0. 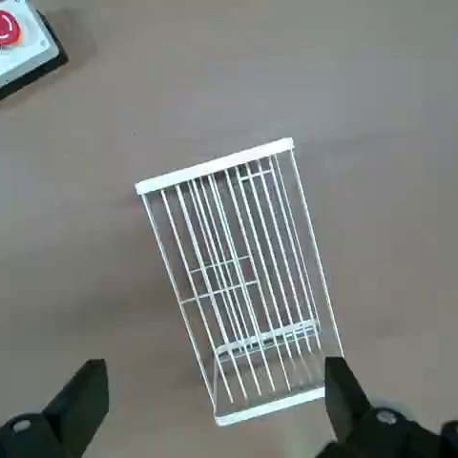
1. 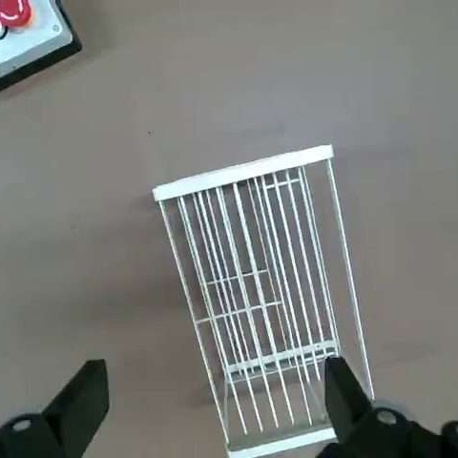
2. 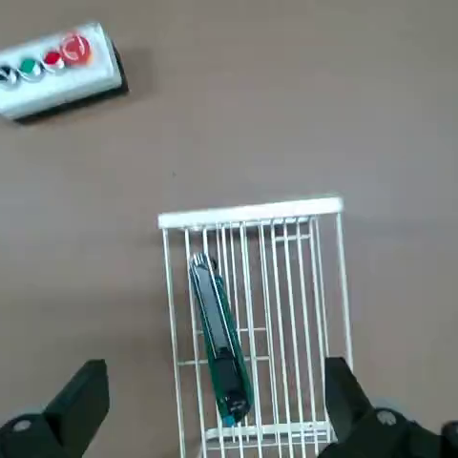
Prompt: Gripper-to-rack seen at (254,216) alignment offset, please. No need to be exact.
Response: Right 21 mm; up 46 mm

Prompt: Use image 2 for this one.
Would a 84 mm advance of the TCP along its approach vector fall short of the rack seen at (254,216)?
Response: Yes

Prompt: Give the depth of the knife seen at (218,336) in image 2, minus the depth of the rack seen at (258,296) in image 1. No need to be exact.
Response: -131 mm

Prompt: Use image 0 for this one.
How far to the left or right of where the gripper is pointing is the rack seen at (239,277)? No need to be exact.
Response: Right 6 mm

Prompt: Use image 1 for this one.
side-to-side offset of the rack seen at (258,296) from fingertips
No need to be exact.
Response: Right 34 mm

